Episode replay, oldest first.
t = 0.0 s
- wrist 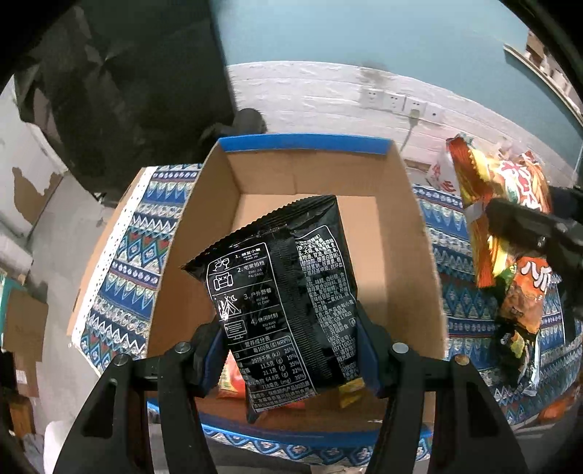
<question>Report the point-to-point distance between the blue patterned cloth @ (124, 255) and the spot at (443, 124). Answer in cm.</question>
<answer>105.3</answer>
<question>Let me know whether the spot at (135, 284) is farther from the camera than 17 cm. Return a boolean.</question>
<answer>true</answer>
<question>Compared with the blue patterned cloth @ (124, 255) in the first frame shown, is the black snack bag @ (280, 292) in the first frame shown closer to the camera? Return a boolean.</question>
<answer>true</answer>
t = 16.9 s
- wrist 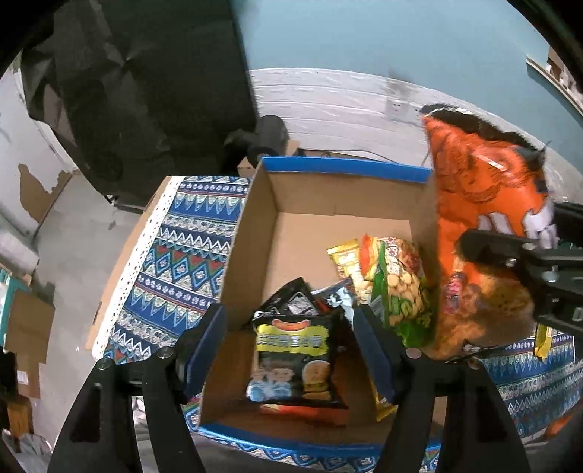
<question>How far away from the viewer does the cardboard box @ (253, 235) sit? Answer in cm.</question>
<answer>25.9</answer>
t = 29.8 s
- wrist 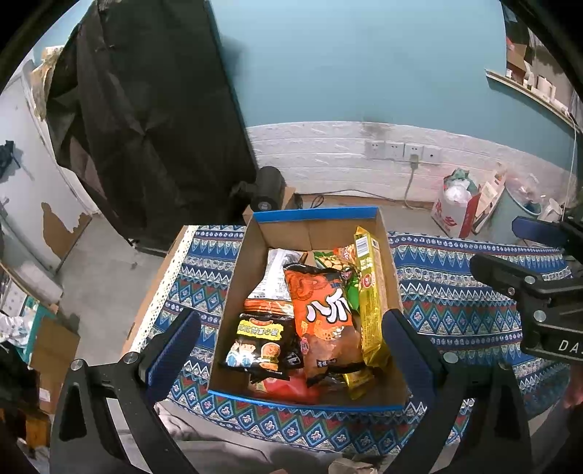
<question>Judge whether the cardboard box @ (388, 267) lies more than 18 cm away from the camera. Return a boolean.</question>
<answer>true</answer>
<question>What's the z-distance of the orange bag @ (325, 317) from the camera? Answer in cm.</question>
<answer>26.0</answer>
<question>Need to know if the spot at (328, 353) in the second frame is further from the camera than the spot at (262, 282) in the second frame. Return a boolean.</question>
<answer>false</answer>
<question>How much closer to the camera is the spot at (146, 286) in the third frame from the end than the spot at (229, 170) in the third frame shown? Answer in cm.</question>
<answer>51.5</answer>
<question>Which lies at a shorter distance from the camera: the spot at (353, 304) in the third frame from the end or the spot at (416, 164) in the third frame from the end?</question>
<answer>spot at (353, 304) in the third frame from the end</answer>
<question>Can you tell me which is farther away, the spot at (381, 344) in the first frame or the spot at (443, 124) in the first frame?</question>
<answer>spot at (443, 124) in the first frame</answer>
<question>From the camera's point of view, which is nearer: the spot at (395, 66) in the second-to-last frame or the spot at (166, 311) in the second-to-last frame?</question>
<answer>spot at (166, 311) in the second-to-last frame</answer>
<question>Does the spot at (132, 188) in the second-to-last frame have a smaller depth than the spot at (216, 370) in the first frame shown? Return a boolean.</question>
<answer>false</answer>
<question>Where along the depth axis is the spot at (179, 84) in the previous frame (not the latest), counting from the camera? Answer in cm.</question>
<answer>40.9</answer>
